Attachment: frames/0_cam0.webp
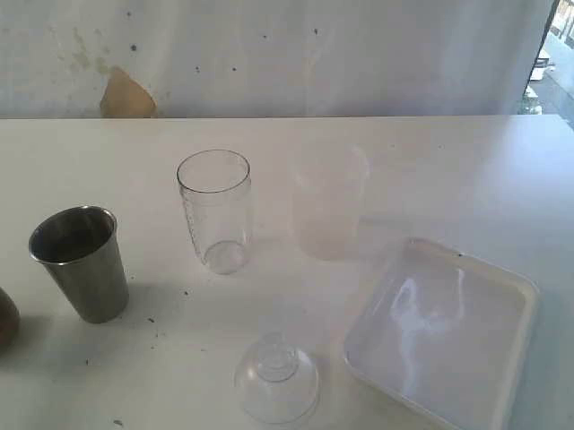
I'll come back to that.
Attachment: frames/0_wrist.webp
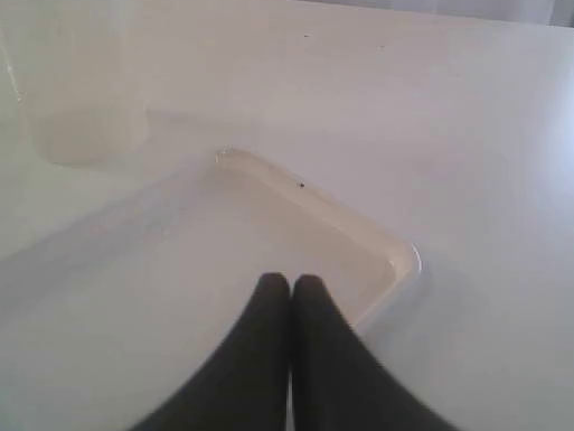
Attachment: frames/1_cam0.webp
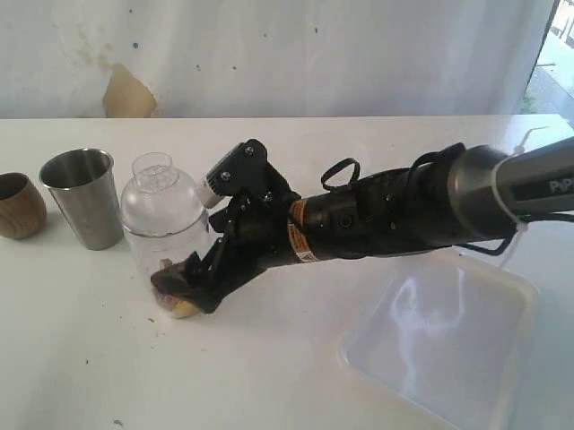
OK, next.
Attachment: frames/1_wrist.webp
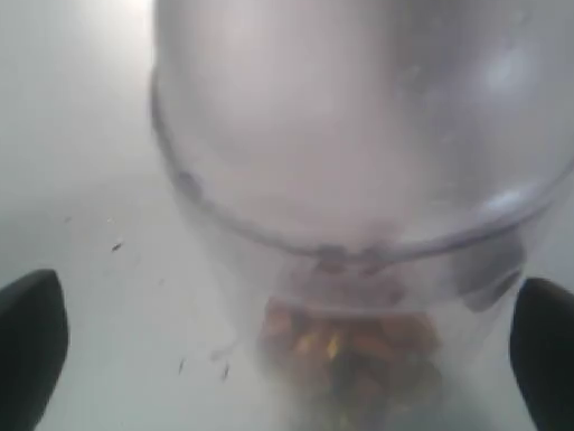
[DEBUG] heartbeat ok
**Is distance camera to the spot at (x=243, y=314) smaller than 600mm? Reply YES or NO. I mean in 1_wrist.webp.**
YES

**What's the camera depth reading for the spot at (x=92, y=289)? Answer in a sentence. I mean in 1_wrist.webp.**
Seen from the camera, the spot at (x=92, y=289) lies at a depth of 265mm.

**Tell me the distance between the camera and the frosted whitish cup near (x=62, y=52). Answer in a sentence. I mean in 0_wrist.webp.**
The camera is separated from the frosted whitish cup near (x=62, y=52) by 319mm.

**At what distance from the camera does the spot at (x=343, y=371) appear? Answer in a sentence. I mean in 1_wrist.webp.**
Judging by eye, the spot at (x=343, y=371) is 229mm from the camera.

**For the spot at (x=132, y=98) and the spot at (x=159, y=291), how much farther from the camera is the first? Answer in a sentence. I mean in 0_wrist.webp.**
The additional distance from the camera to the spot at (x=132, y=98), beyond the spot at (x=159, y=291), is 79mm.

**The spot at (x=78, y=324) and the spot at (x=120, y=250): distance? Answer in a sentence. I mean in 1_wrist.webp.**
Measured point to point, the spot at (x=78, y=324) and the spot at (x=120, y=250) are 41mm apart.

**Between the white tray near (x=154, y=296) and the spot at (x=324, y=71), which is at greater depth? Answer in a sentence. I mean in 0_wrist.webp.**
For the white tray near (x=154, y=296) versus the spot at (x=324, y=71), the deeper object is the spot at (x=324, y=71).

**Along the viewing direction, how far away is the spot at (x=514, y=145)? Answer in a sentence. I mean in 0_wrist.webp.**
Relative to the camera, the spot at (x=514, y=145) sits at a depth of 436mm.

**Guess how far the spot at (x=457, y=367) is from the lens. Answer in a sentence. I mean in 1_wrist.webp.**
The z-distance from the camera to the spot at (x=457, y=367) is 227mm.

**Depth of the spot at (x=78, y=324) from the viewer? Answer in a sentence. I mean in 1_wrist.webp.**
Relative to the camera, the spot at (x=78, y=324) sits at a depth of 254mm.

